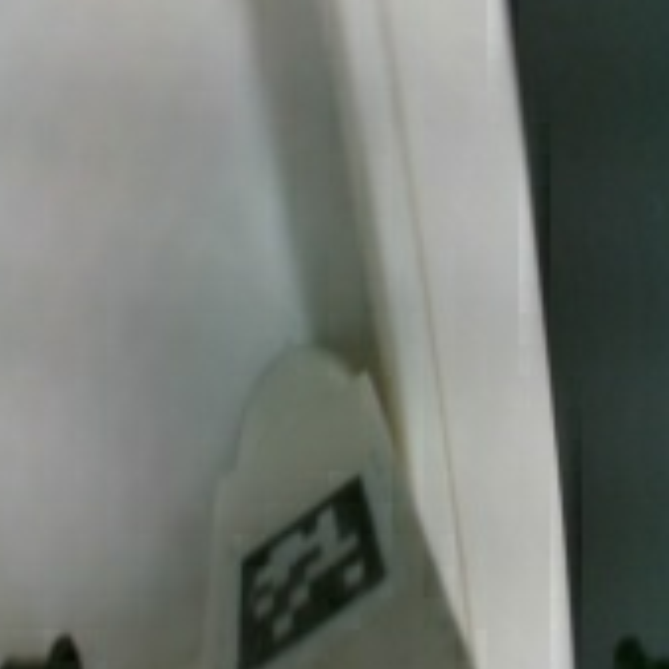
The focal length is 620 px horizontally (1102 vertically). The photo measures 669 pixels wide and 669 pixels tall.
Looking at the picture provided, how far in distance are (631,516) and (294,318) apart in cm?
9.0

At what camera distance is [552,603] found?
129 mm

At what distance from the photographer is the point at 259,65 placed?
0.131 meters

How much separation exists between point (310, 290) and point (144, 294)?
0.036m

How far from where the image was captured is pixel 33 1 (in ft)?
0.406

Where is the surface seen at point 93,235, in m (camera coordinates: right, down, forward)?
(-0.051, -0.012, 0.131)

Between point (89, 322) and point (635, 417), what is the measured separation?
0.423ft

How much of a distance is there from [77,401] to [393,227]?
7.3 cm

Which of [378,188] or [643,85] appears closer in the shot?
[378,188]

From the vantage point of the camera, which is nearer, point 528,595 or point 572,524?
point 528,595

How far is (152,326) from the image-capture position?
0.445 feet

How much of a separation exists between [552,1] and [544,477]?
59 mm

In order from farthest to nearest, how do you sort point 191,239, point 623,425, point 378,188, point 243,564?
point 623,425
point 191,239
point 378,188
point 243,564

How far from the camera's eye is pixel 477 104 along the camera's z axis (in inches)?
4.42

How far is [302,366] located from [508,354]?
0.045m

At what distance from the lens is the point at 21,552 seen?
0.138 metres

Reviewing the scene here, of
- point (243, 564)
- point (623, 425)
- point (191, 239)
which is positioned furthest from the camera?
point (623, 425)

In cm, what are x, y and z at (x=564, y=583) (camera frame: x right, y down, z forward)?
(4.6, 2.8, 12.9)

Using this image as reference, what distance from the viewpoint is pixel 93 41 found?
0.414 ft

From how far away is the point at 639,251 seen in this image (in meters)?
0.151

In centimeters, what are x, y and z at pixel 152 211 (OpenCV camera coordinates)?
(-3.9, -1.5, 13.2)

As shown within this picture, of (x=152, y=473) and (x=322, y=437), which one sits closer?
(x=322, y=437)

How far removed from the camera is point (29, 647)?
0.140 m
